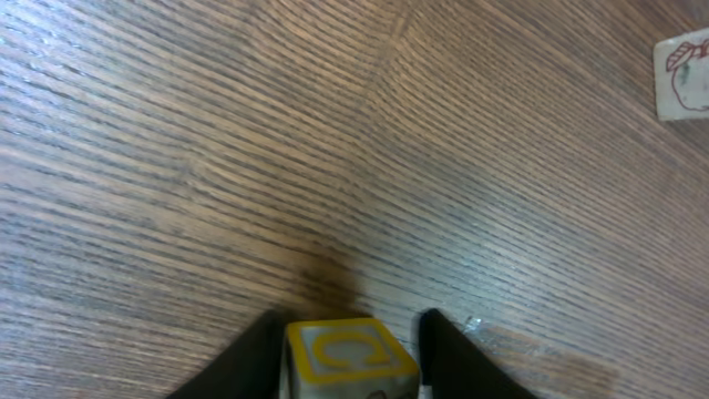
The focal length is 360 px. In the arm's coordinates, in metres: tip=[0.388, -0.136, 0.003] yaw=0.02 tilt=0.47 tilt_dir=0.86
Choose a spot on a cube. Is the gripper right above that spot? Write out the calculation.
Cube: at (346, 361)
Where the gripper would land: (352, 327)
Offset right in the image ≈ -0.005 m
Offset up in the image ≈ -0.003 m
Image right, in the arm's axes = (cos(yaw), sin(yaw)) = (cos(0.02), sin(0.02)) = (1.000, 0.020)
Image up, in the arm's axes = (-sin(yaw), cos(yaw)) = (-0.020, 1.000)
Move = offset right × image right + offset up × image up = -0.005 × (1.000, 0.020) + (-0.003) × (-0.020, 1.000) = (-0.005, -0.003) m
Target = tip + move = (0.388, -0.136) + (-0.005, -0.003) = (0.383, -0.139) m
Length of the move = √((-0.005)² + (-0.003)²) = 0.006 m
Lined up (within 0.02 m)? 0.006 < 0.02, so yes
